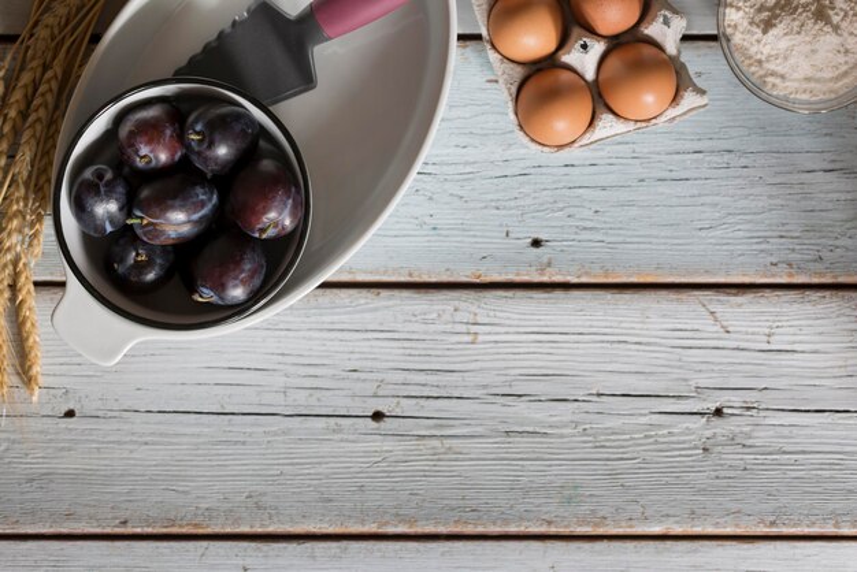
1. how long is the bowl handle at (92, 326) actually, not in the image
about 4.6 cm
2. gripper aperture needed for the brown egg at (555, 107)?
about 4.5 cm
3. Set the gripper width for the pile of plums at (188, 201): how wide is it?
about 12.0 cm
4. From where this photo was taken, how far away is the brown egg at (555, 107)?
about 76.9 cm
